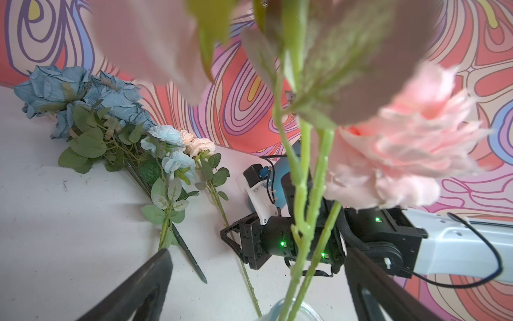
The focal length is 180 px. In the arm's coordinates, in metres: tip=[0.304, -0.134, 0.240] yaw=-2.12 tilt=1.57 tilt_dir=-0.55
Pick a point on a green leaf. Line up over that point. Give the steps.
Green leaf: at (88, 145)
Spot straight below the gripper: below the image
Error right in the image ~ -0.198 m
Error up in the image ~ 0.198 m
Image right, in the arm's axes = (cos(yaw), sin(yaw)) = (cos(-2.12), sin(-2.12)) = (-0.522, -0.853)
Image up, in the arm's axes = (-sin(yaw), cos(yaw)) = (0.853, -0.522)
Move = error right * image right + error up * image up = -0.198 * (-0.522, -0.853) + 0.198 * (0.853, -0.522) = (0.272, 0.066) m
Target = tip + move = (0.304, -0.134) + (0.272, 0.066) = (0.576, -0.068) m
Length of the move = sqrt(0.272**2 + 0.066**2) = 0.280 m
Already lined up (within 0.02 m)? 0.280 >= 0.02, so no
